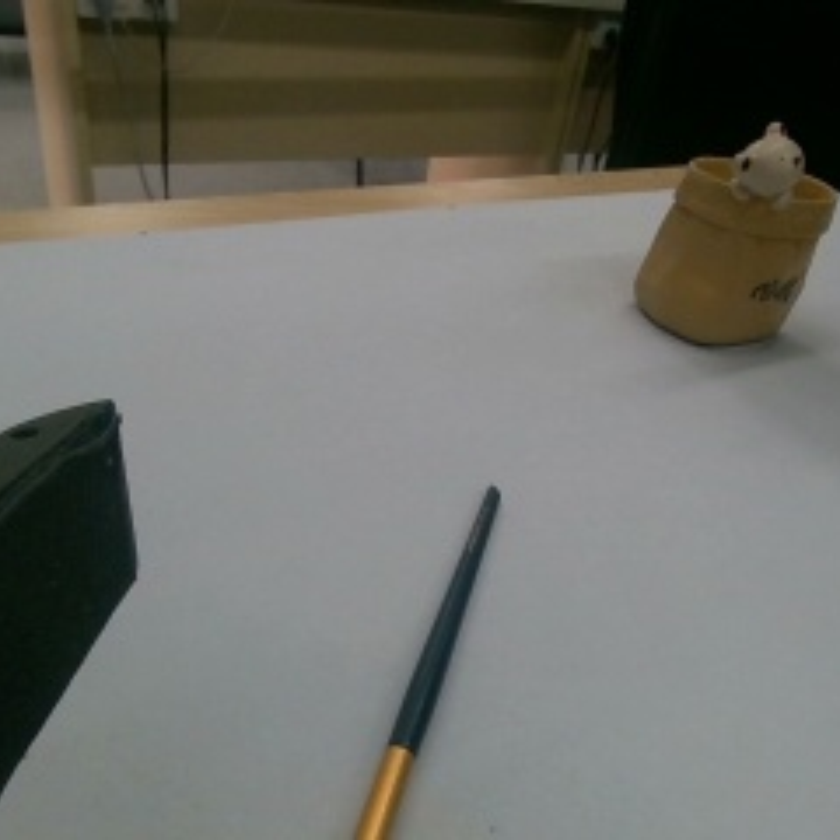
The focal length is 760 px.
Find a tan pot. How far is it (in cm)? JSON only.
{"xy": [722, 271], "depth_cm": 36.3}
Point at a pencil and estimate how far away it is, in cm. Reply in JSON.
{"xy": [414, 715], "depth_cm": 18.1}
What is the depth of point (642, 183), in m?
0.698
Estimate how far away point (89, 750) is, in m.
0.169
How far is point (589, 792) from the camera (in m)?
0.178
